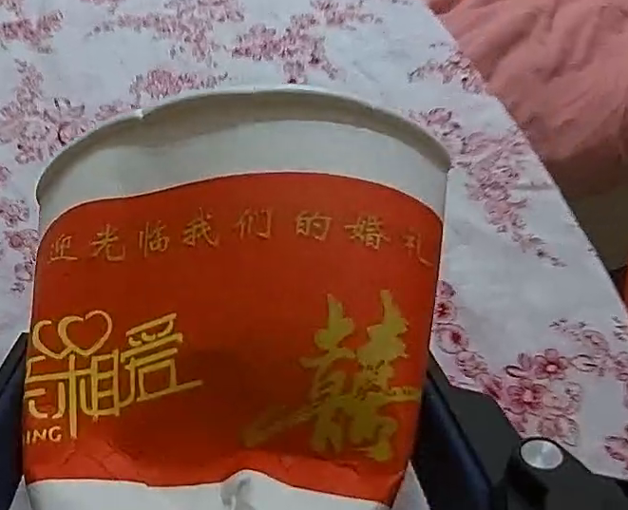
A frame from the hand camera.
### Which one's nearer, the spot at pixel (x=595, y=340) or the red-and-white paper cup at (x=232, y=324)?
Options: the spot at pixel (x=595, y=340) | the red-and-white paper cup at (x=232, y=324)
the red-and-white paper cup at (x=232, y=324)

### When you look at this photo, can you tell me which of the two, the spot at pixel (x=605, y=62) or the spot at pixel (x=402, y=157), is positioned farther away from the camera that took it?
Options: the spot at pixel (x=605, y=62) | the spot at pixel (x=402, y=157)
the spot at pixel (x=605, y=62)

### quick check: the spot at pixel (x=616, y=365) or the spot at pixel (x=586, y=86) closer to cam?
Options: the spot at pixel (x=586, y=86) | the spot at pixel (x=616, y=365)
the spot at pixel (x=616, y=365)

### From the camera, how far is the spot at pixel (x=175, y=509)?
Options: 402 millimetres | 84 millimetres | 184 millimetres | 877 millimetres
84 millimetres

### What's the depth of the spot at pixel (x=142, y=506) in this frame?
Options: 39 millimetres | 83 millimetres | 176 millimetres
83 millimetres

